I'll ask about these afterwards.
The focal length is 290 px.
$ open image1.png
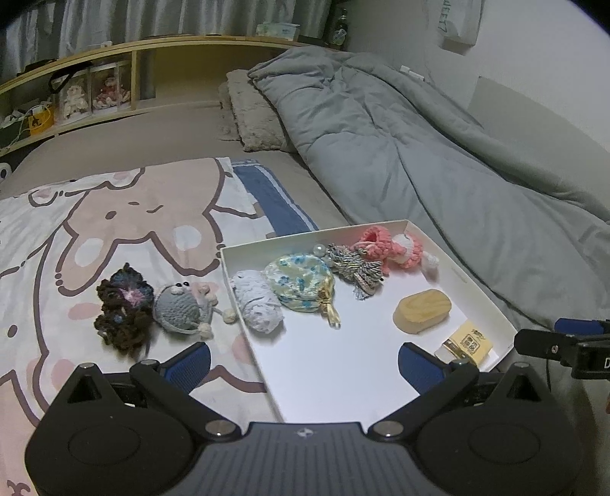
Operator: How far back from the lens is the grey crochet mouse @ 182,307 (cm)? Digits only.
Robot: 27.7
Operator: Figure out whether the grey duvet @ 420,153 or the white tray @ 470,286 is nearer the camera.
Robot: white tray
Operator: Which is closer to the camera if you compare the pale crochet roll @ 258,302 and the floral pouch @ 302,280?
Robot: pale crochet roll
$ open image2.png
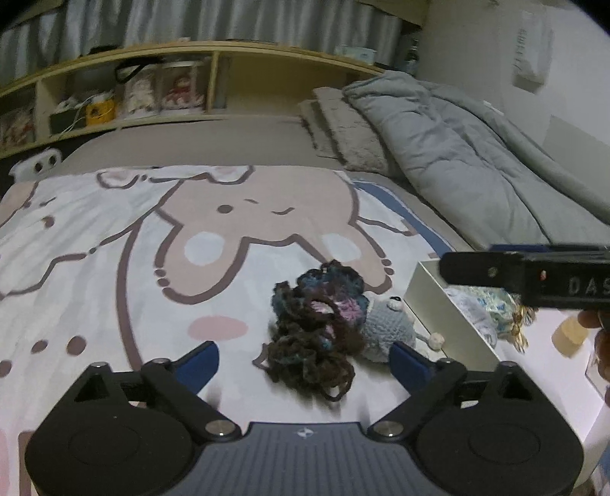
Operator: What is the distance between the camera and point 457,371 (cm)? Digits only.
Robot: 8.2
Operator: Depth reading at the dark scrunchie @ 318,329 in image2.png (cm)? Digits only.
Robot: 18.6
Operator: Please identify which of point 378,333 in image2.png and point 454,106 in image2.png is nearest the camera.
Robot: point 378,333 in image2.png
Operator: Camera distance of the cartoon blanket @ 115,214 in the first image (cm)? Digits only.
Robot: 40.9
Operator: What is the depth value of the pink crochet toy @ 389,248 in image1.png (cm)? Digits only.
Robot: 38.4
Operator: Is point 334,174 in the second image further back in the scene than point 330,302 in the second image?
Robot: yes
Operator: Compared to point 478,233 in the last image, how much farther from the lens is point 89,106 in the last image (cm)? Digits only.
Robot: 22.2
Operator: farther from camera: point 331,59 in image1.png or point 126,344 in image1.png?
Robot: point 331,59 in image1.png
